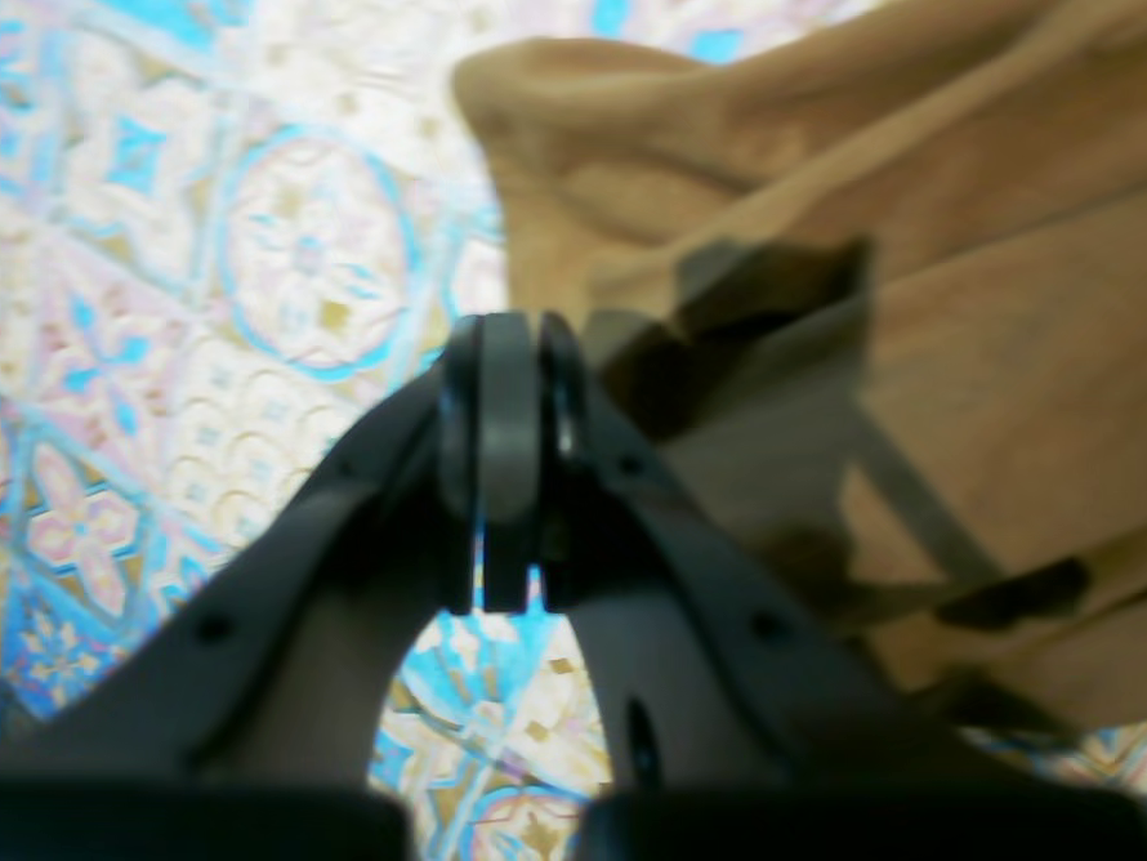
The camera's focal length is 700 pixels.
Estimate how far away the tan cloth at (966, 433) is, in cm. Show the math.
Actual span ≈ 17.4 cm
Edges: (887, 8), (1021, 724)
Span in the image = √((1021 - 887)² + (724 - 8)²) = 728 px
Depth = focal length · actual span / span in the image = 700 · 17.4 / 728 = 16.7 cm
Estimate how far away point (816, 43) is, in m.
0.153
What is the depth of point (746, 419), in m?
0.170
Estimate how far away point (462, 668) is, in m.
0.270
